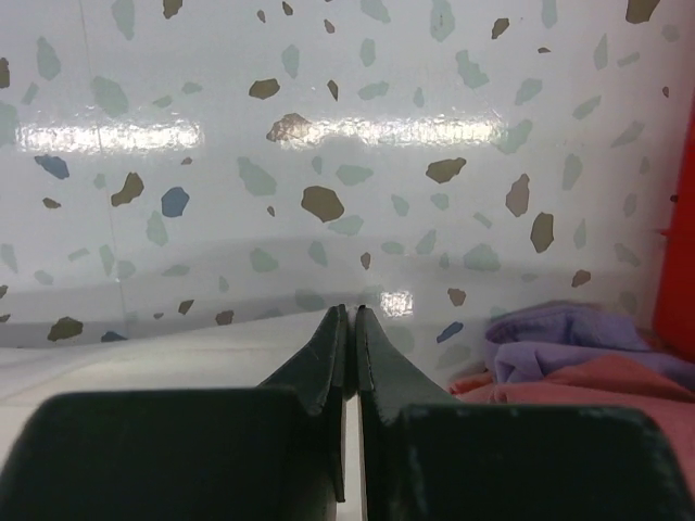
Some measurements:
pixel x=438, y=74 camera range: 197 mm
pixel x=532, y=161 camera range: 208 mm
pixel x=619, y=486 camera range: 30 mm
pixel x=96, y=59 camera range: 187 mm
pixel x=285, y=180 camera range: 204 mm
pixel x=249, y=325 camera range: 220 mm
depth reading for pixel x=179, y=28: 186 mm
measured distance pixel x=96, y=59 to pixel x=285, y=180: 98 mm
